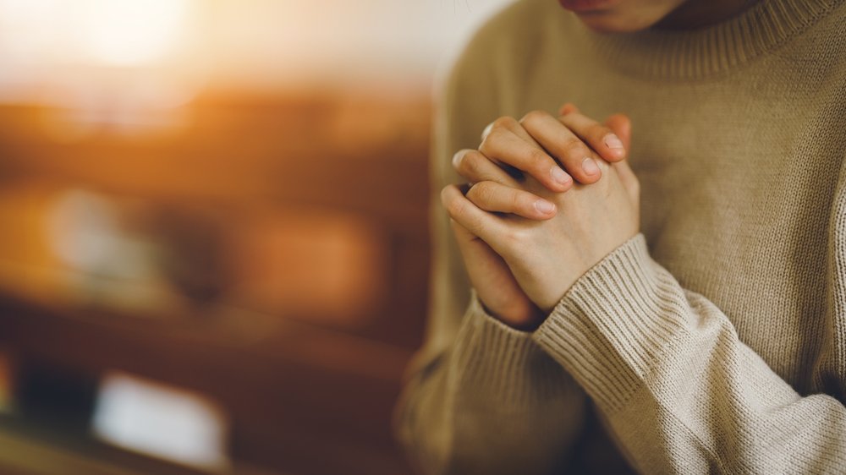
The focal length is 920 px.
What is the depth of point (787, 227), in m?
0.626
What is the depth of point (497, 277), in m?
0.656
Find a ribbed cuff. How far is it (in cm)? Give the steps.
Pixel: (615, 324)
Edge pixels: (579, 383), (652, 261)
Size in pixels = √((652 − 579)² + (383 − 261)²) = 142 px
True size ≈ 9.5 cm
Depth = focal length × true size ÷ size in pixels = 920 × 9.5 ÷ 142 = 61.5 cm
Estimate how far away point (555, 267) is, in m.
0.619
